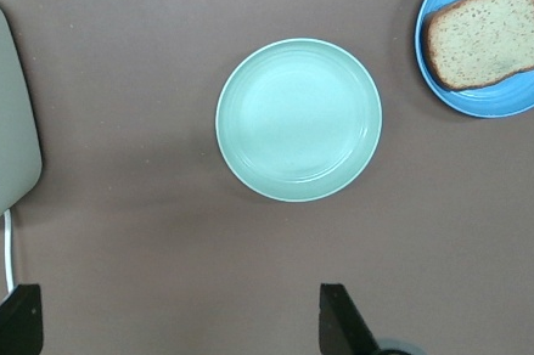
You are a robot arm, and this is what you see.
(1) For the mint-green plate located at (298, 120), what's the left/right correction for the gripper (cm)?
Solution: Something like 11.7 centimetres right.
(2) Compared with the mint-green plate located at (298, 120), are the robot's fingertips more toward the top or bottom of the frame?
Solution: The robot's fingertips are nearer the bottom of the frame than the mint-green plate located at (298, 120).
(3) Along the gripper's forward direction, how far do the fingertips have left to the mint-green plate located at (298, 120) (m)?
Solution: About 0.423 metres along the axis.
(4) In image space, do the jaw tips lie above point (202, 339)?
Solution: Yes.
